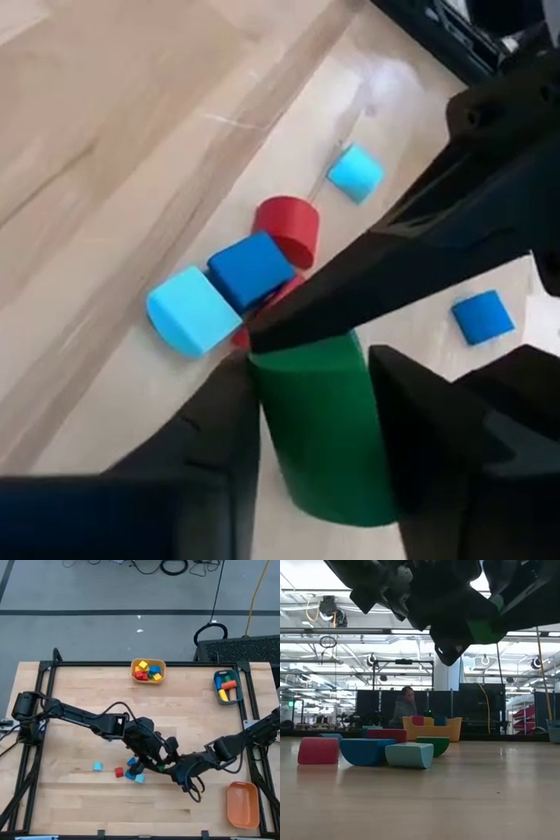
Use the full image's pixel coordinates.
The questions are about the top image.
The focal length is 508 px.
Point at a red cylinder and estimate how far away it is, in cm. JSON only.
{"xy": [290, 232], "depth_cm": 27.5}
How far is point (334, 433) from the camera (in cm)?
8.9
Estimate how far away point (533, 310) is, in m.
0.387
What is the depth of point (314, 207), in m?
0.321
